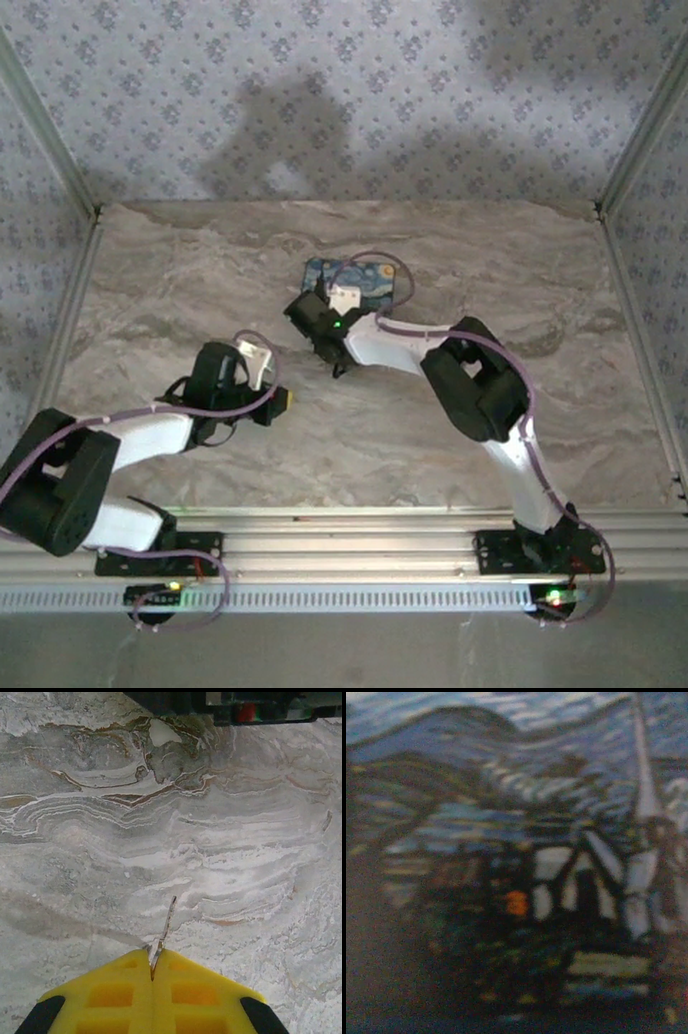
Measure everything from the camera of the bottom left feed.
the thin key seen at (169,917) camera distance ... 5 inches
